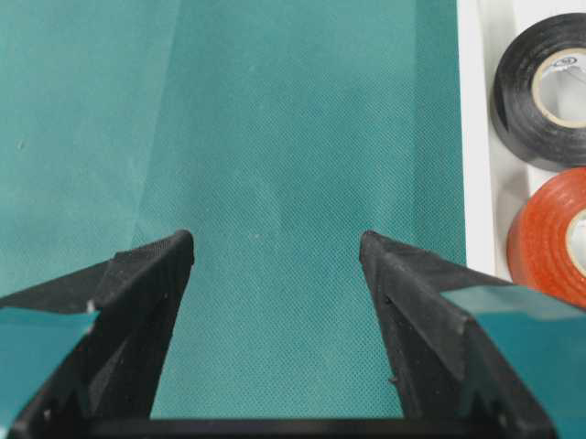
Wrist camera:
Estimate the distance from the camera to the spot at column 252, row 146. I need it in centimetres. -> 29.0 cm
Estimate the distance from the camera to the spot at column 71, row 166. I need it in centimetres. -> 28.7 cm
Estimate the distance from the camera to the spot at column 557, row 16. I need it in centimetres. -> 27.1 cm
Estimate the distance from the camera to the spot at column 424, row 390. I need it in centimetres. -> 11.9 cm
Estimate the distance from the camera to the spot at column 511, row 203. I need it in centimetres. -> 27.7 cm
